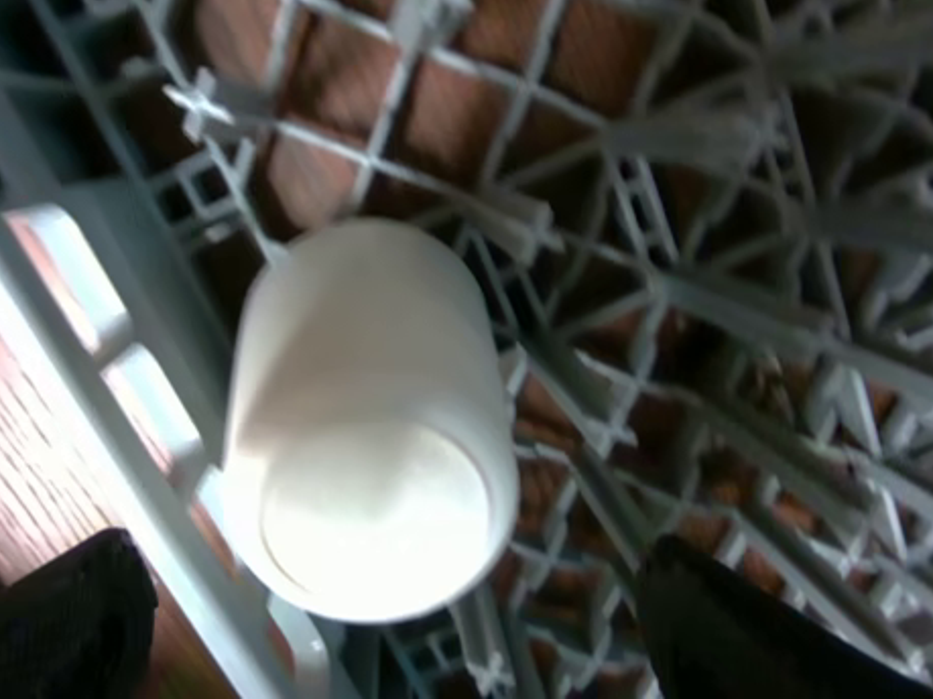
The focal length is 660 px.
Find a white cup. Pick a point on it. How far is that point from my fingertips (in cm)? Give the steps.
Where the fingertips would meet: at (384, 567), depth ≈ 9.5 cm
White cup: at (370, 468), depth ≈ 12.2 cm
Ahead = object depth − fingertip depth = 12.2 − 9.5 = 2.7 cm
Right of the fingertips ≈ -0.3 cm
Down from the fingertips ≈ -0.9 cm
Distance = √(ahead² + right² + down²) = √(2.7² + (-0.3)² + (-0.9)²) = 2.9 cm
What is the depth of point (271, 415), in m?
0.125
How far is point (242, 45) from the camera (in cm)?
20.6
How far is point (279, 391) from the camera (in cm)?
12.8
